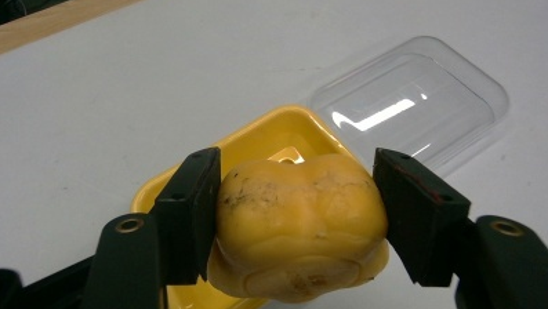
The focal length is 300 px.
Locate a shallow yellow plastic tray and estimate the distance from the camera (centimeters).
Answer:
(268,135), 20.0 centimeters

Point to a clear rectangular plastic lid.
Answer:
[417,102]

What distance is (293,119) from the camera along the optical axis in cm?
19.8

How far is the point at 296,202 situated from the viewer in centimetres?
8.1

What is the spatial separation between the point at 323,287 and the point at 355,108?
0.178 metres

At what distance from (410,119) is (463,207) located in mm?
180

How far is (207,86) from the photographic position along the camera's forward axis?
0.255 metres

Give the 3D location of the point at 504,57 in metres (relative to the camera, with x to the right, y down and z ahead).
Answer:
(0.199, -0.084, 0.259)

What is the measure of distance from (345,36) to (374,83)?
60 millimetres

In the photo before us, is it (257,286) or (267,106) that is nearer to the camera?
(257,286)

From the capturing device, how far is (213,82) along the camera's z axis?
257 mm

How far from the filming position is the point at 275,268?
8.0cm

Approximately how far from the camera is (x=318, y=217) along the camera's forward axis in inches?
3.11

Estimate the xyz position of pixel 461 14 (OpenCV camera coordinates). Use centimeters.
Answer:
(18.0, -13.4, 28.6)

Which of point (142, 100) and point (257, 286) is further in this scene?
point (142, 100)

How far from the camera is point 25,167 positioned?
0.223m

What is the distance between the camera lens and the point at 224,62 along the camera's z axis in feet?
0.874

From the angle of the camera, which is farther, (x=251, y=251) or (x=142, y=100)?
(x=142, y=100)

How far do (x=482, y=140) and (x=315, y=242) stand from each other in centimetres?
20.7
